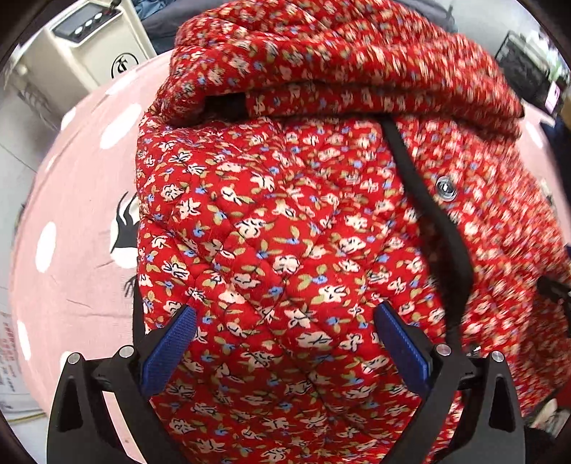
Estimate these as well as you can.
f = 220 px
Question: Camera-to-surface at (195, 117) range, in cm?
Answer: approximately 17.8 cm

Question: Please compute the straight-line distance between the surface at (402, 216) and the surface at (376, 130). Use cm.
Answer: approximately 9.3 cm

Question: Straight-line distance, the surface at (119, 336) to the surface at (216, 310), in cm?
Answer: approximately 13.7 cm

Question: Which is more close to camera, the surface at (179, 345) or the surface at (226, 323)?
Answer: the surface at (179, 345)

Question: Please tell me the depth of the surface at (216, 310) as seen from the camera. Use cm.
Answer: approximately 11.1 cm

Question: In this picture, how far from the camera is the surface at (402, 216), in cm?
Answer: approximately 16.2 cm

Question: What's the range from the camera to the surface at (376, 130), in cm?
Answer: approximately 19.1 cm

